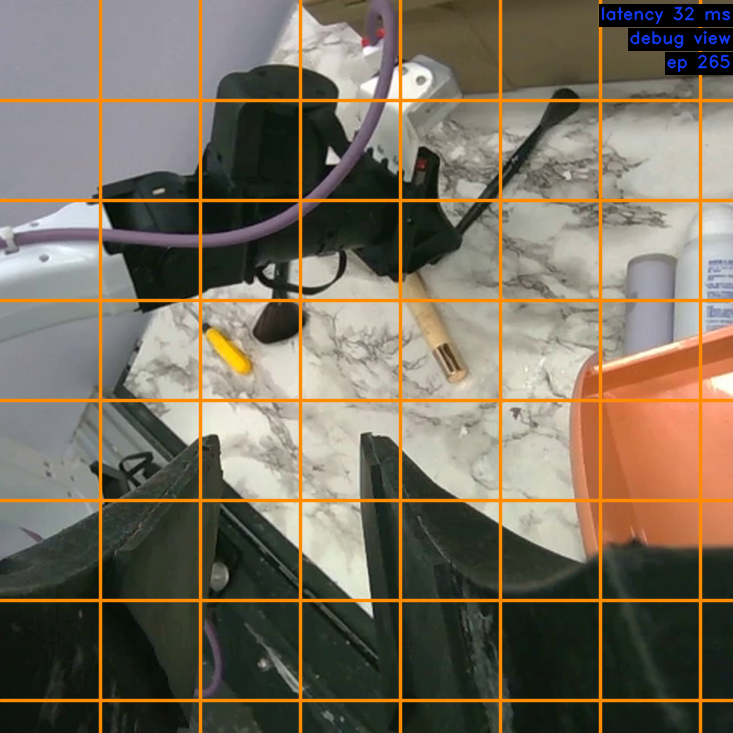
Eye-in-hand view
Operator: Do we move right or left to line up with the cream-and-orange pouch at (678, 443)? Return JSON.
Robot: {"estimate": "right"}
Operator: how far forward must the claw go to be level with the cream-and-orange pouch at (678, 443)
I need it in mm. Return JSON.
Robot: {"estimate_mm": 49}
